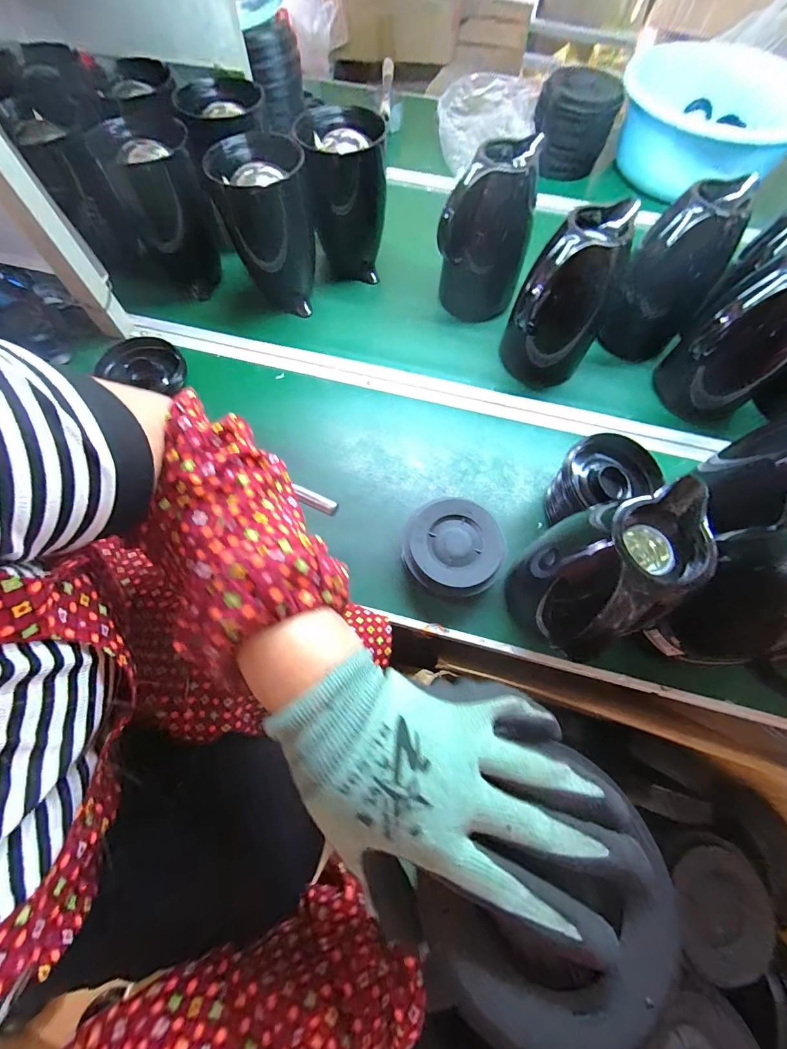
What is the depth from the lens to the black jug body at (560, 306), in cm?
52.7
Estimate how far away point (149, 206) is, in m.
0.556
